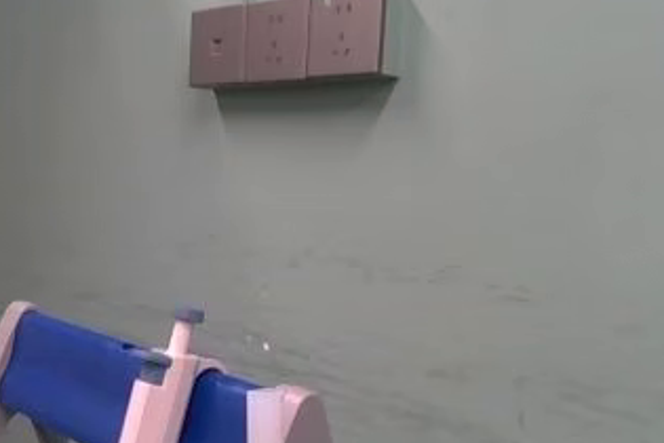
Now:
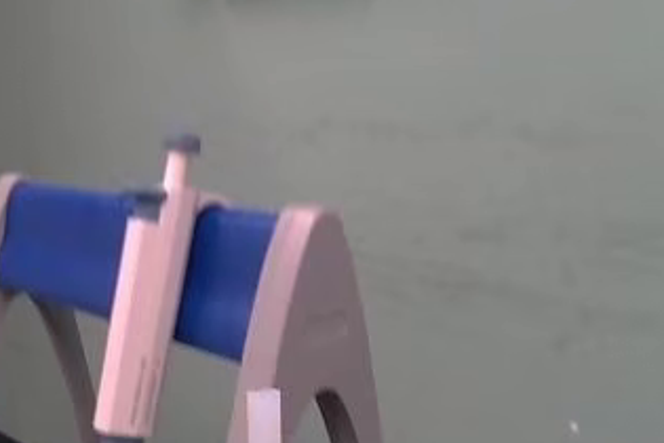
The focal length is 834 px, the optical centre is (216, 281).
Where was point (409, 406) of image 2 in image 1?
out of view
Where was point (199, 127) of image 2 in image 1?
[190, 242]
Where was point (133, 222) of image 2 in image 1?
[139, 384]
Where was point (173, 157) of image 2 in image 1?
[179, 327]
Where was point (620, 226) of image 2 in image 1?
[572, 383]
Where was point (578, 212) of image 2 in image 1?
[535, 364]
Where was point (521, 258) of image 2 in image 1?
[481, 401]
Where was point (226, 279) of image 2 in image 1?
[219, 440]
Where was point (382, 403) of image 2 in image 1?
out of view
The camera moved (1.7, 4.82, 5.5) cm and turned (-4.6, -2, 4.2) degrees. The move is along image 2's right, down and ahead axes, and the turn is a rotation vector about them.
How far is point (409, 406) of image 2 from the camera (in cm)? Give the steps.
In image 1: out of view, so can't triangulate
Depth ≈ 79.5 cm
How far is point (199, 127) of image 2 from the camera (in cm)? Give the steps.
In image 1: (190, 242)
Lens distortion: small
Without the rotation = (190, 242) rotated by (4.6, 2, -4.2) degrees = (214, 176)
Shift in y = 176 - 127 = 49 px
Pixels from centre = 176 - 281 = -105 px
Depth = (focal length * move down - pixels from centre * move ahead) / shift = (834 * 4.82 - (-105) * 5.5) / 49 = (4019.88 - (-577.5)) / 49 = 4597.38 / 49 = 93.8 cm
